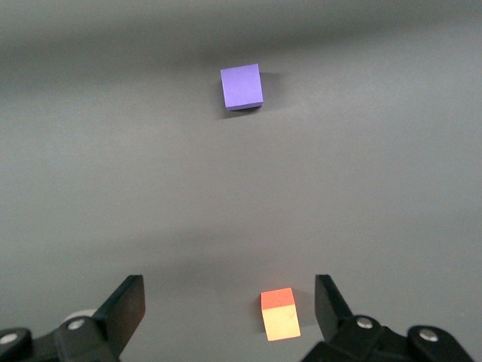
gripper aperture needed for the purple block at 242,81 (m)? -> That'd be about 0.061 meters.
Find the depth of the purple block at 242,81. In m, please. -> Approximately 0.462 meters.
